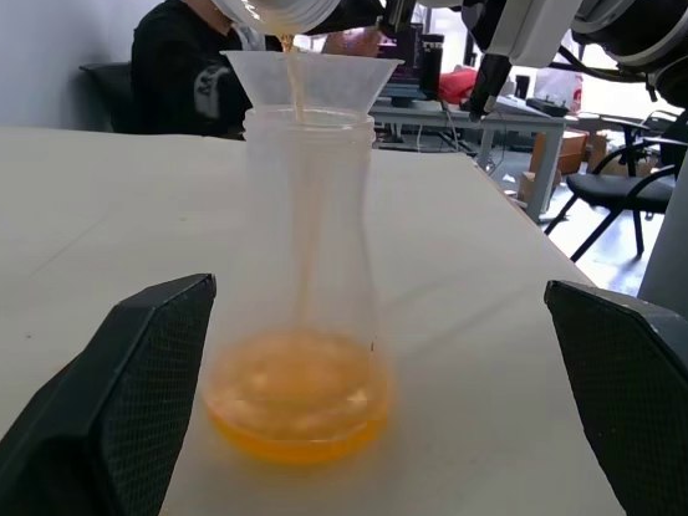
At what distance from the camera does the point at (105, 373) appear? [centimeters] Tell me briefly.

Seen from the camera, the point at (105, 373) lies at a depth of 6.1cm.

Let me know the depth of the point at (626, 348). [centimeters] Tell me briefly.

In this image, the depth of the point at (626, 348) is roughly 7.3cm.

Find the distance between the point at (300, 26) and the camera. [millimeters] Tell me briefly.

In camera coordinates, the point at (300, 26) has a depth of 168mm.

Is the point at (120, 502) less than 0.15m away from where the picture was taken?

Yes

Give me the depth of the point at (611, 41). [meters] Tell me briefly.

The point at (611, 41) sits 0.271m from the camera.

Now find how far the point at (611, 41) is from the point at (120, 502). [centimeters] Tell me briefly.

The vector from the point at (120, 502) to the point at (611, 41) has a length of 31.4cm.

